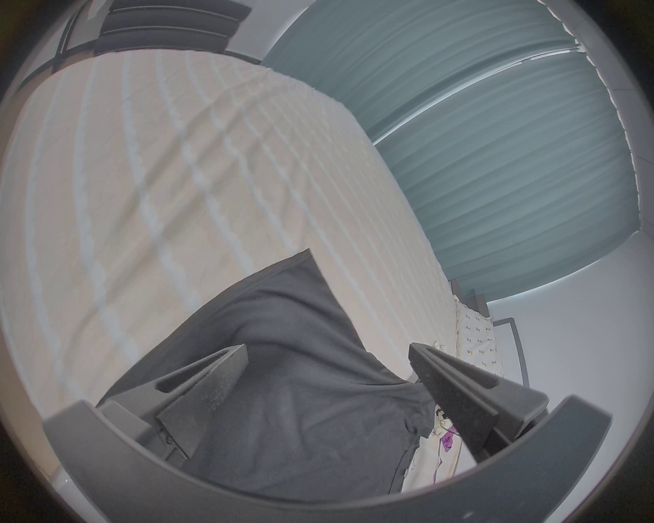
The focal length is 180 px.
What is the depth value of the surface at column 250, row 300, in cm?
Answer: approx. 18.8 centimeters
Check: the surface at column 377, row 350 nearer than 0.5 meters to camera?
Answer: yes
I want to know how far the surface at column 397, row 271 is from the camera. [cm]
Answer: approx. 52.2 centimeters
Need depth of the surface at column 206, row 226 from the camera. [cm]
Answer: approx. 18.1 centimeters
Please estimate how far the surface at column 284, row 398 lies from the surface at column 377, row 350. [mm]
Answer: approx. 218 millimeters
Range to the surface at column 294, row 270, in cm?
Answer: approx. 24.2 centimeters
